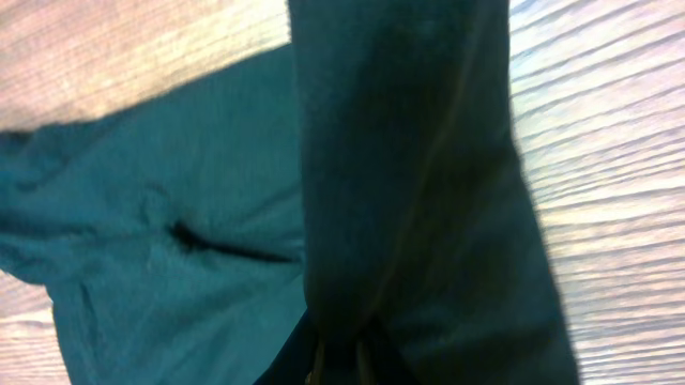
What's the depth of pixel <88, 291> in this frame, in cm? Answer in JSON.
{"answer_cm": 24.9}
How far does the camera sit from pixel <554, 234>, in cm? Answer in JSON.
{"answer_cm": 18.1}
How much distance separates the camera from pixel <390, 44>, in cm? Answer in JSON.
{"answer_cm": 16.6}
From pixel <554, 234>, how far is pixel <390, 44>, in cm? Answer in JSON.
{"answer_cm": 13.0}
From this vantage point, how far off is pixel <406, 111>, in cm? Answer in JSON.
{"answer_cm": 16.7}
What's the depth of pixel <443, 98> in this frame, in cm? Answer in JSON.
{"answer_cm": 16.6}
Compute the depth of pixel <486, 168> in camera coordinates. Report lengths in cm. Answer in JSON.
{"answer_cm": 17.6}
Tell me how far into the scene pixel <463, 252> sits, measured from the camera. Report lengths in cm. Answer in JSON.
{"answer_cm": 17.9}
